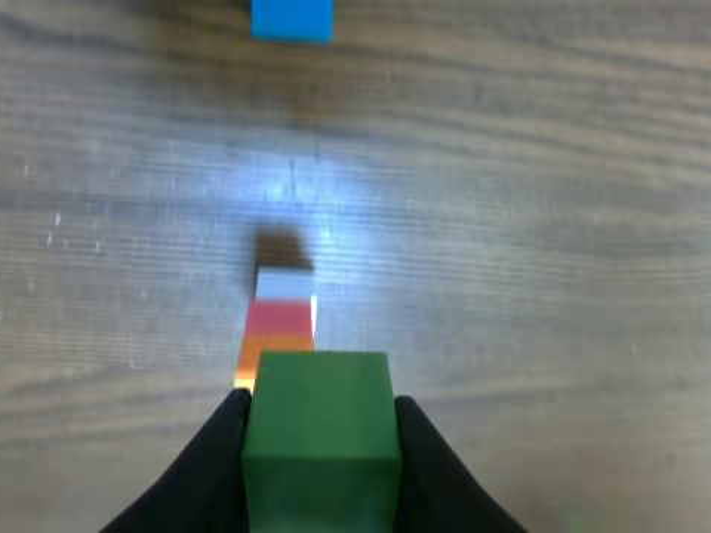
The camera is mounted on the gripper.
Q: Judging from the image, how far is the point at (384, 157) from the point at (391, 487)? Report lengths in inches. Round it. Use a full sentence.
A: The distance separating the point at (384, 157) and the point at (391, 487) is roughly 6 in.
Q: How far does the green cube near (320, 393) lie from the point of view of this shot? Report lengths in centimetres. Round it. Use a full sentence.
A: The estimated depth of the green cube near (320, 393) from the camera is 9 cm.
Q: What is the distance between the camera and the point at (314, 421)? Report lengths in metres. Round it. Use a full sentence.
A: The distance between the lens and the point at (314, 421) is 0.09 m.
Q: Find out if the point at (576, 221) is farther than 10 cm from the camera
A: Yes.
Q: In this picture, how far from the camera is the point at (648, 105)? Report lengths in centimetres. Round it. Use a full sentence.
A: Measured from the camera, the point at (648, 105) is 21 cm away.
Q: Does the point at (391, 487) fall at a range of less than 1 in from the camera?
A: No.
